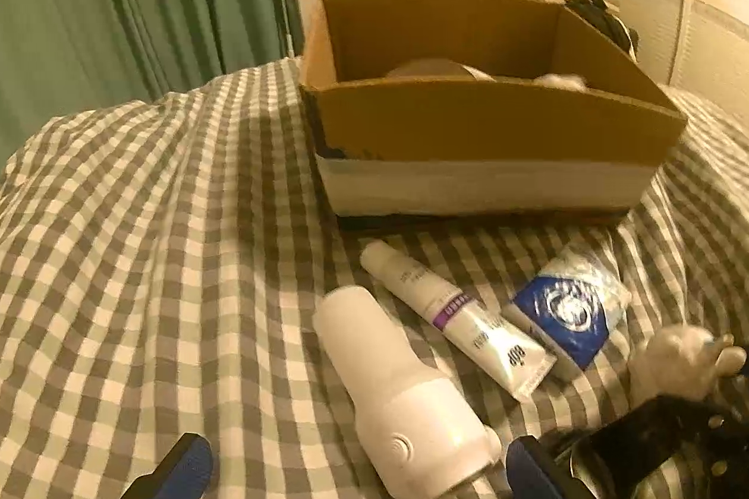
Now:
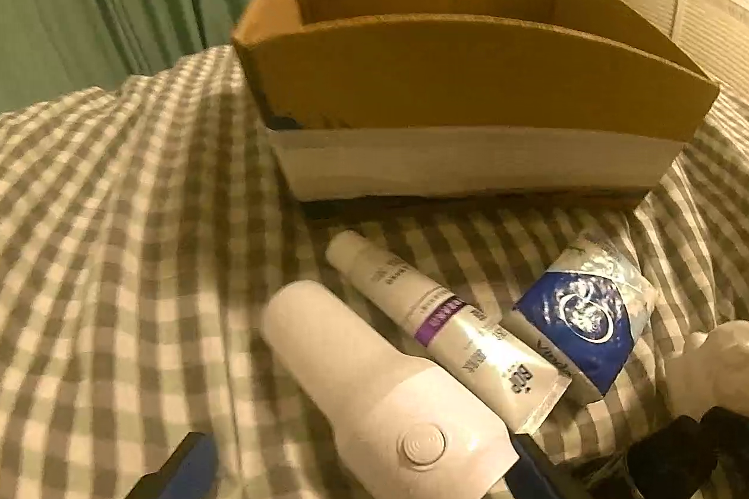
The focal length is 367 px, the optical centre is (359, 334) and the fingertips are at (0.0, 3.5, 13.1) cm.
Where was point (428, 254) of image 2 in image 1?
[442, 261]
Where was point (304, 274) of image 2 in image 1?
[340, 275]
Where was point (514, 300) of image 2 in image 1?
[510, 297]
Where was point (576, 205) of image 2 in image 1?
[567, 223]
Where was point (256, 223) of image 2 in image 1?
[300, 231]
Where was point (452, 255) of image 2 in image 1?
[460, 262]
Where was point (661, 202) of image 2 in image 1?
[641, 219]
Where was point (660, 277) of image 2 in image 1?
[636, 283]
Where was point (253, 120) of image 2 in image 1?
[292, 143]
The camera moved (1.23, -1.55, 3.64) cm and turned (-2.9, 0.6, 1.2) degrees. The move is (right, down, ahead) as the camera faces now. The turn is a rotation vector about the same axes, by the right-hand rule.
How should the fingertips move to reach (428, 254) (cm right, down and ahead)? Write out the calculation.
Match in image 1: (442, 261)
Lens distortion: small
Without the rotation = (442, 261) rotated by (2.9, -0.6, -1.2) degrees = (437, 240)
Parallax in y = 240 − 254 = -14 px
Pixels from centre = 240 − 334 = -94 px
Depth = (focal length × move down − pixels from centre × move ahead) / parallax = (367 × (-1.55) − (-94) × 3.64) / (-14) = (-568.85 − (-342.16)) / (-14) = -226.69 / (-14) = 16.2 cm
Right of the camera ≈ 3.2 cm
Down from the camera ≈ -3.6 cm
From the fingertips = (right, down, depth) − fingertips = (3.2, -3.6, 16.2) − (0.0, 3.5, 13.1) = (3.2, -7.1, 3.1) cm
Is that point where the fingertips would close? no
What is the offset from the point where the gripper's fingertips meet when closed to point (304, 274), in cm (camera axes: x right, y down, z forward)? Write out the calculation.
Match in image 1: (340, 275)
Lens distortion: small
Without the rotation = (340, 275) rotated by (2.9, -0.6, -1.2) degrees = (335, 256)
Parallax in x = 335 − 304 = 31 px
Pixels from centre = 335 − 359 = -24 px
Depth = (focal length × move right − pixels from centre × move ahead) / parallax = (367 × 1.23 − (-24) × 3.64) / 31 = (451.41 − (-87.36)) / 31 = 538.77 / 31 = 17.4 cm
Right of the camera = (x − centre x) × depth / focal length = (304 − 359) × 17.4 / 367 = -2.6 cm
Down from the camera = (y − centre y) × depth / focal length = (274 − 334) × 17.4 / 367 = -2.8 cm
From the fingertips = (right, down, depth) − fingertips = (-2.6, -2.8, 17.4) − (0.0, 3.5, 13.1) = (-2.6, -6.3, 4.3) cm
Is that point where the fingertips would close? no
